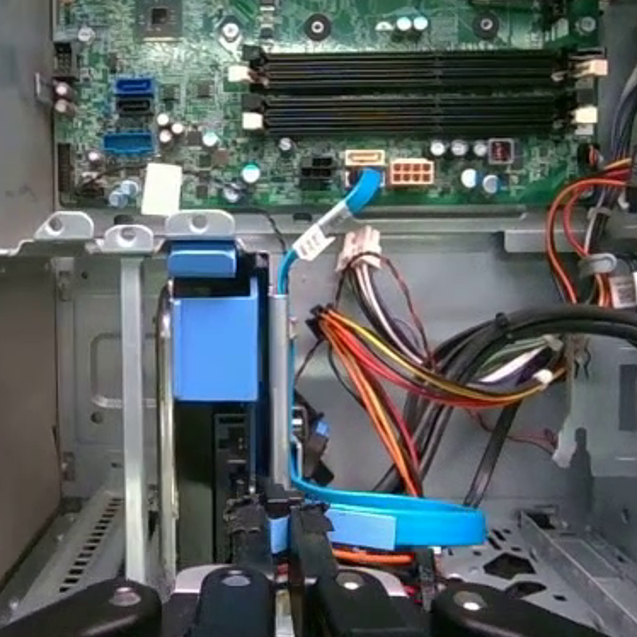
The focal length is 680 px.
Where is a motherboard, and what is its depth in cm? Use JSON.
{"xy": [278, 29], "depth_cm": 30.5}
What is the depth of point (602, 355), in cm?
26.2
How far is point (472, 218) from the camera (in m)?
0.313
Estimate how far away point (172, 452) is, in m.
0.176
